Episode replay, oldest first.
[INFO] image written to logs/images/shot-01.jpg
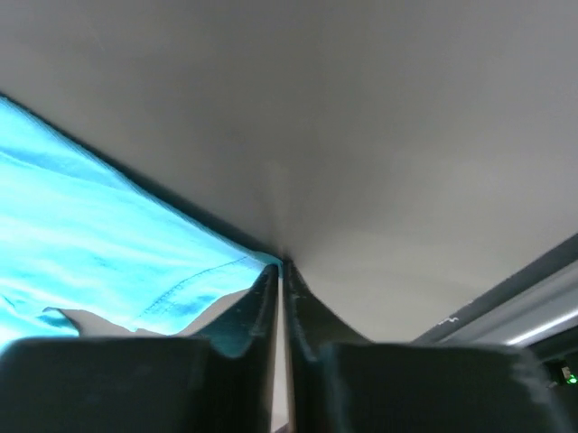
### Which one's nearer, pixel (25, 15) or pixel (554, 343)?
Pixel (25, 15).

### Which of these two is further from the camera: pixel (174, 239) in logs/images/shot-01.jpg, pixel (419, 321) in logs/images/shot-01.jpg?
Pixel (419, 321) in logs/images/shot-01.jpg.

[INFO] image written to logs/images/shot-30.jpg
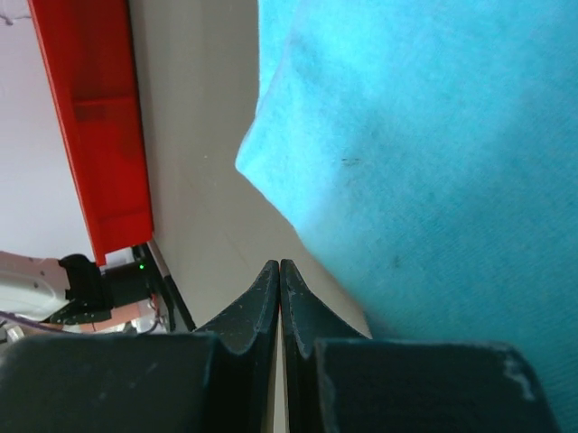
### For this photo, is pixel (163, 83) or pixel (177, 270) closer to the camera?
Pixel (163, 83).

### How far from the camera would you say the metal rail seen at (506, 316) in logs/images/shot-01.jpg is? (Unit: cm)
17.6 centimeters.

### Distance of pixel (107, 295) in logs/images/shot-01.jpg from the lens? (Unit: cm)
16.8 centimeters.

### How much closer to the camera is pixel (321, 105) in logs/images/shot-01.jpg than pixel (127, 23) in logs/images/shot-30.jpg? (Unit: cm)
25.0 centimeters.

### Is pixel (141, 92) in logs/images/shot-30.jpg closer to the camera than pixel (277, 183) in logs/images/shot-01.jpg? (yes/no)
No.

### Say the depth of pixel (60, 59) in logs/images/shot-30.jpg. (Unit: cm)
31.4 centimeters.

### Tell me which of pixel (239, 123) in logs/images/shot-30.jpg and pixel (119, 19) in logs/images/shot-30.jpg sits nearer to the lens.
Pixel (239, 123) in logs/images/shot-30.jpg.

